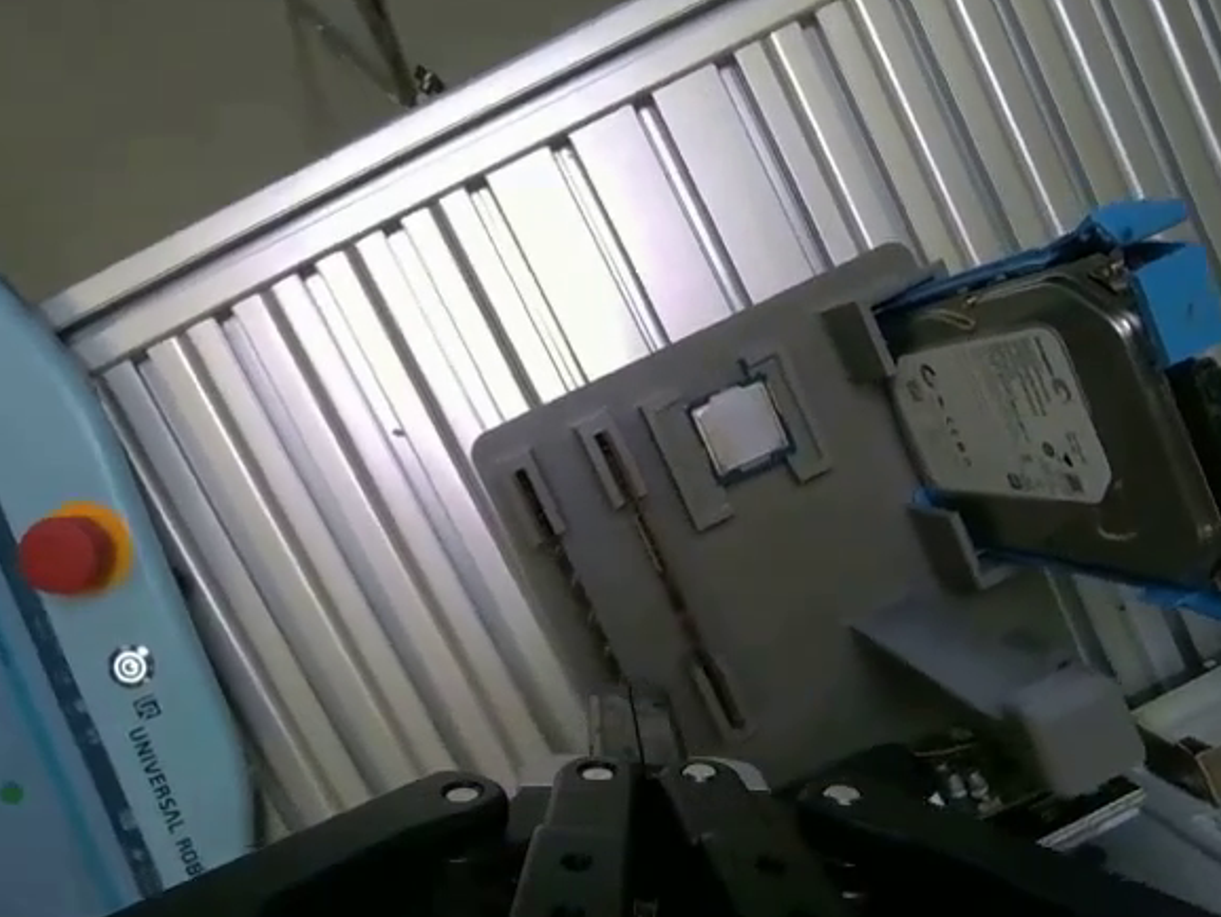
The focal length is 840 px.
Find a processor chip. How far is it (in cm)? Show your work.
Pixel: (740, 432)
Edges: (724, 392), (757, 465)
Size in pixels = √((757 - 724)² + (465 - 392)²) = 80 px
True size ≈ 3.3 cm
Depth = focal length · true size / size in pixels = 840 · 3.3 / 80 = 34.6 cm
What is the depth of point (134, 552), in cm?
32.3
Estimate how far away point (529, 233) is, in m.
0.353
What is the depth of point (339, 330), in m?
0.353
